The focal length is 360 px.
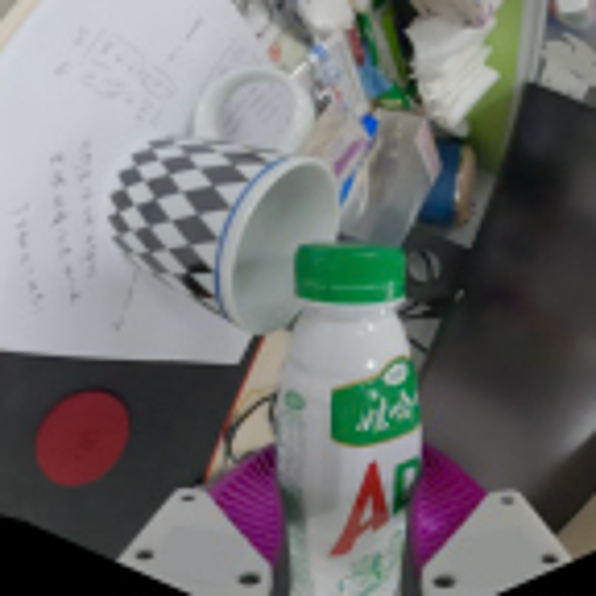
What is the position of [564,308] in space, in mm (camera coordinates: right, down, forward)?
(292, 12, 320)

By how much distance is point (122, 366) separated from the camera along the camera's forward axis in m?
0.223

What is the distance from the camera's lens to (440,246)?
1.547ft

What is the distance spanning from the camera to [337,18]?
206 mm

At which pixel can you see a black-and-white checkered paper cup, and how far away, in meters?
[213,217], 0.119 meters

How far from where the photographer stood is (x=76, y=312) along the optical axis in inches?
6.45

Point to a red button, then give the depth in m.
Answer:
(80,440), 0.201 m

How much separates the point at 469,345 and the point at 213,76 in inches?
14.92

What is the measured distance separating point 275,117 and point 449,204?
310mm

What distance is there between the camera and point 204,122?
16.0cm

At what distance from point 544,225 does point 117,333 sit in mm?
406

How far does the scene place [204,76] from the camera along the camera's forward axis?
0.545 ft

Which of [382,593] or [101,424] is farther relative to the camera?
[101,424]

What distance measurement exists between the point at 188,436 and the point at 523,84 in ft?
1.725

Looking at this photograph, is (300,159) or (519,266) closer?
(300,159)

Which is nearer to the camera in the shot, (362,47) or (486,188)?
(362,47)

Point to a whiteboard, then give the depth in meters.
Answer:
(88,105), 0.122 meters

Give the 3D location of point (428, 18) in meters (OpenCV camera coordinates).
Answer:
(0.102, -0.243, 0.225)

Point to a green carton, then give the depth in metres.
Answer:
(507, 101), 0.346 metres

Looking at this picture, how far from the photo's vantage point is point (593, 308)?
29.8 cm

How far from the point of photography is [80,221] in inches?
5.78

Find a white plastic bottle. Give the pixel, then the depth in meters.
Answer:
[349, 436], 0.097 meters
